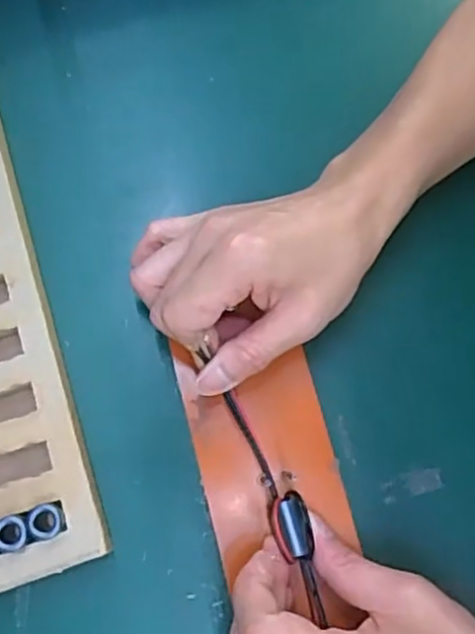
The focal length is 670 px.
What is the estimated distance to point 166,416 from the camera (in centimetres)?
37.6

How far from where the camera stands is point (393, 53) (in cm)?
44.2

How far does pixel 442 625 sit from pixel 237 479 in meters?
0.120

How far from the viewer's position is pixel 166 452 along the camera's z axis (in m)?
0.371

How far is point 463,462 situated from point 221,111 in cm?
25.5

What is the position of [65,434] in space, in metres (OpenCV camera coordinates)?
(-0.091, 0.061, 0.348)

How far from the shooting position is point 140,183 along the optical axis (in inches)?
16.13

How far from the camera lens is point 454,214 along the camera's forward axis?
394mm

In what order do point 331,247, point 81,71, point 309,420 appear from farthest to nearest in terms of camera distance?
1. point 81,71
2. point 309,420
3. point 331,247

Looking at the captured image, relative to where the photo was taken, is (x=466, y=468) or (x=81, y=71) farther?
(x=81, y=71)

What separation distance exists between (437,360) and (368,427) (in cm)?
5.6

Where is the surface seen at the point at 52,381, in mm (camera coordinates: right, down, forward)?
(-99, 34, 353)

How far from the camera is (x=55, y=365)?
1.167 feet

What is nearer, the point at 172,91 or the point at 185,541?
the point at 185,541

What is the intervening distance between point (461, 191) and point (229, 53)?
0.560ft

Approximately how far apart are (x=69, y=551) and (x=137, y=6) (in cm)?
32.7

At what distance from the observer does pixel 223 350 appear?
33.7 cm

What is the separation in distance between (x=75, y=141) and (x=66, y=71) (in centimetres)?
4.8

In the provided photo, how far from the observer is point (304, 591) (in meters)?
0.341

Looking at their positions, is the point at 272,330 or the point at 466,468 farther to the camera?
the point at 466,468

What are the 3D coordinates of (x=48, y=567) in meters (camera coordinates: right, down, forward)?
(-0.094, 0.123, 0.331)

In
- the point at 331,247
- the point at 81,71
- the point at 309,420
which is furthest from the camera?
the point at 81,71

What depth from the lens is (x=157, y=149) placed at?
1.363 feet
